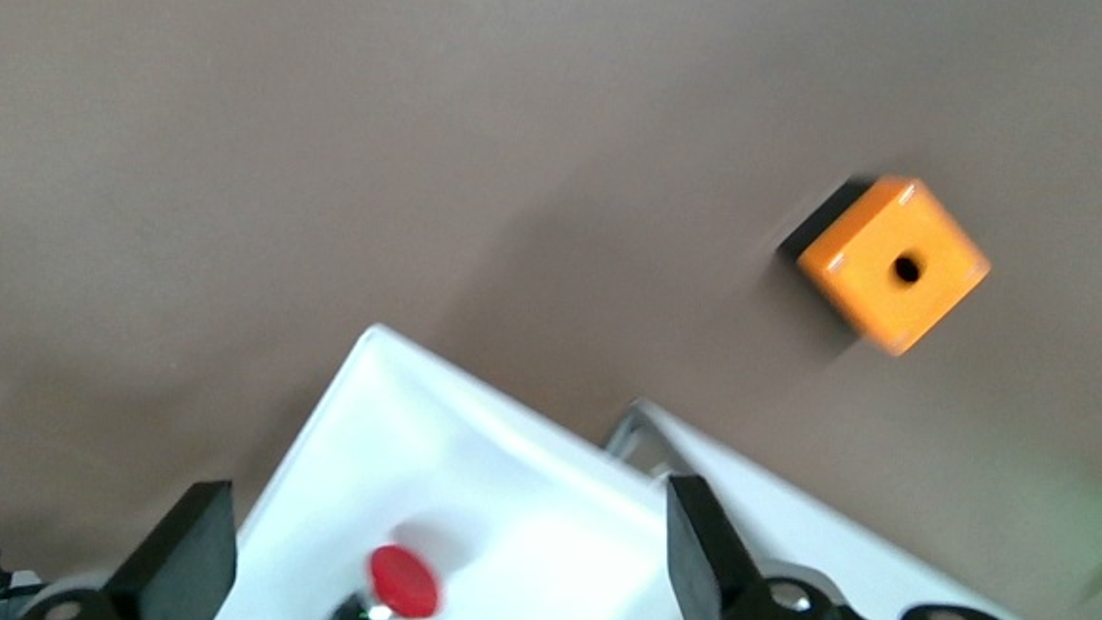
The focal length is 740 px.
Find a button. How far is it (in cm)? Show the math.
Location: (399, 584)
Edge pixels: (373, 552), (433, 613)
Size in pixels = √((433 − 373)² + (613 − 552)²) = 86 px
Physical size ≈ 3.7 cm
Depth = focal length × physical size ÷ size in pixels = 740 × 3.7 ÷ 86 = 31.8 cm
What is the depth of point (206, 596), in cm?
13.4
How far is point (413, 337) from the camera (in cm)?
48.4
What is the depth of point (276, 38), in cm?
45.1
